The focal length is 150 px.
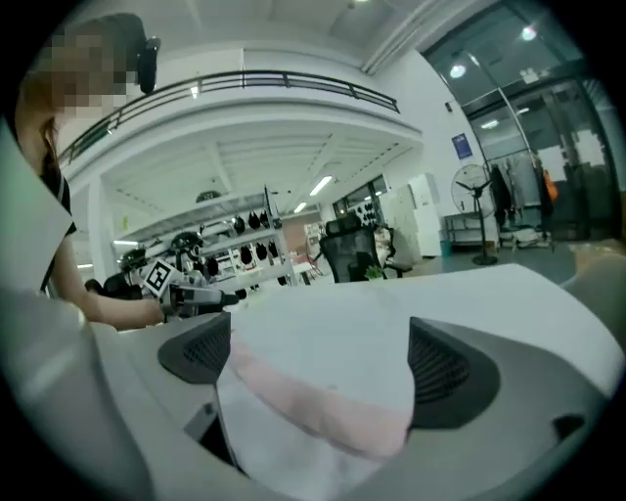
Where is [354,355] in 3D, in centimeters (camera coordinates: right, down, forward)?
(8.7, 23.2, 27.2)

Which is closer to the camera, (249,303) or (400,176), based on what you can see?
(249,303)

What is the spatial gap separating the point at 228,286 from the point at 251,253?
587 millimetres

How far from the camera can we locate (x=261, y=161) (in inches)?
97.31

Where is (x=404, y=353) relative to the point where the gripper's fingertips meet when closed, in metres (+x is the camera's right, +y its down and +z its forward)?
(0.186, 0.157, 0.123)

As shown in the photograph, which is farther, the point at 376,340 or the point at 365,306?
the point at 365,306

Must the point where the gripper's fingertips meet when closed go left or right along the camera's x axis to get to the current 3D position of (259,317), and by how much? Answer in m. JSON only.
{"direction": "left", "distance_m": 0.225}

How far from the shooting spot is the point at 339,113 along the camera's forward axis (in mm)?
1590

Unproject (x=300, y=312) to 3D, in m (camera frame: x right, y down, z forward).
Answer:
(-0.052, 0.248, 0.541)

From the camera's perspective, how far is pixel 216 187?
2.674 meters

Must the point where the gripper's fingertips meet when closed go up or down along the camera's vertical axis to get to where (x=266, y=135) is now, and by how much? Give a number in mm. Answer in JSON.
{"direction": "up", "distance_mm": 1586}

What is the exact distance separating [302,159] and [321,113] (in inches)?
55.44

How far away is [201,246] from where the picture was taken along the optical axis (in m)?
1.218

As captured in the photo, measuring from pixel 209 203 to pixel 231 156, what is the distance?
4.463 ft

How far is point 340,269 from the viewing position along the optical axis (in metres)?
1.312

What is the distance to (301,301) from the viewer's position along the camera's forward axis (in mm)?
636

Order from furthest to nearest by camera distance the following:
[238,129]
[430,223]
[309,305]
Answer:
[430,223] > [238,129] > [309,305]

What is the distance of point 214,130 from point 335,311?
1.961 m

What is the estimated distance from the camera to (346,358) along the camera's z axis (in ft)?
0.891

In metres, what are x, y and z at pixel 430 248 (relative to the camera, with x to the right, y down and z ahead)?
(2.367, -0.007, 2.546)

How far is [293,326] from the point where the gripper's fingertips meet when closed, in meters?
0.412

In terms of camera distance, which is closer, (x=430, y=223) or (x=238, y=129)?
(x=238, y=129)

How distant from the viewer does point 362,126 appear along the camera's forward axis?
173.2cm

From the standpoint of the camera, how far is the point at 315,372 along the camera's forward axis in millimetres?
255

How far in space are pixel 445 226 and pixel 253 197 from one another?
3371 millimetres

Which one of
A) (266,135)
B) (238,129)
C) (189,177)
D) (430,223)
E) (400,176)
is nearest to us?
(238,129)

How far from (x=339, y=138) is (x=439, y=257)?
2.910m
